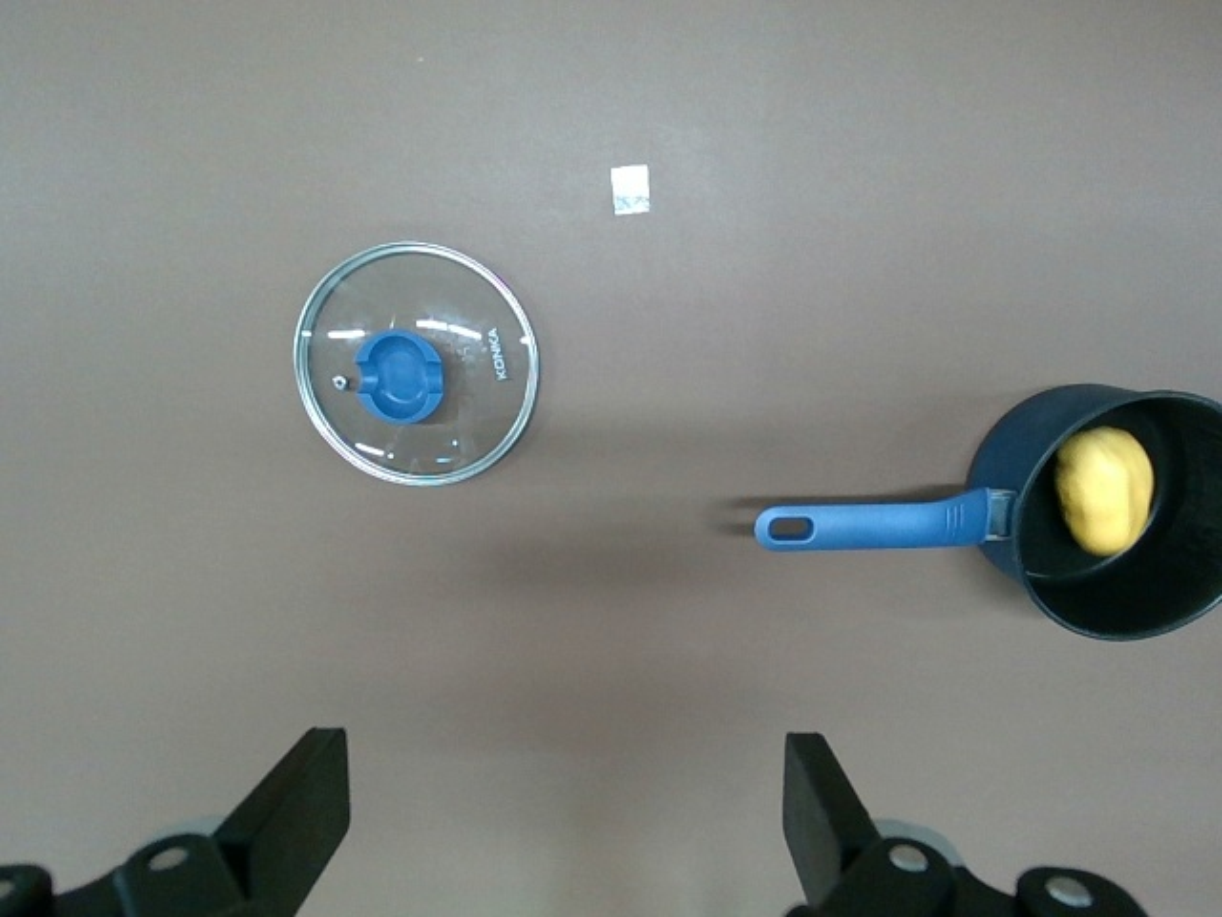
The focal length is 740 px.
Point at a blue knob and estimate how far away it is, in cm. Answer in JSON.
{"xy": [401, 390], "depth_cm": 48.2}
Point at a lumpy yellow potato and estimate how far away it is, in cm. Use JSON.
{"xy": [1104, 472], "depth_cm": 49.3}
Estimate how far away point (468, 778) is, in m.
0.610
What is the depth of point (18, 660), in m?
0.579
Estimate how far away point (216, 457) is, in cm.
54.3
